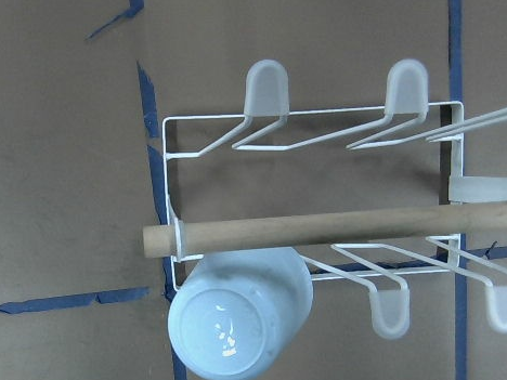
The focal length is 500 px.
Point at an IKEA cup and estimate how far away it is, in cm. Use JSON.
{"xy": [242, 303], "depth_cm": 22.0}
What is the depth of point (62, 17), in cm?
35.5
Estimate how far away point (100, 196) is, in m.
0.379
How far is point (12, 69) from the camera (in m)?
0.359
